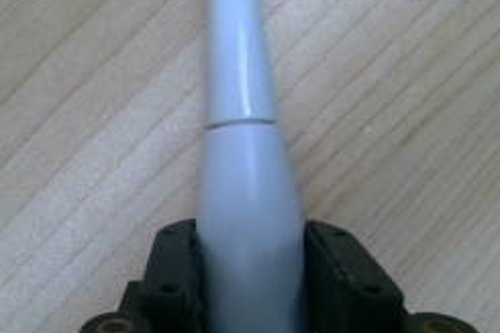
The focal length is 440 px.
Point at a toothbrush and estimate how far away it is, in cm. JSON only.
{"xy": [247, 254], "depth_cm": 8.4}
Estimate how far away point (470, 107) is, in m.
0.109
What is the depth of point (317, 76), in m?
0.109
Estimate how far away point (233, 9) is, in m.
0.086
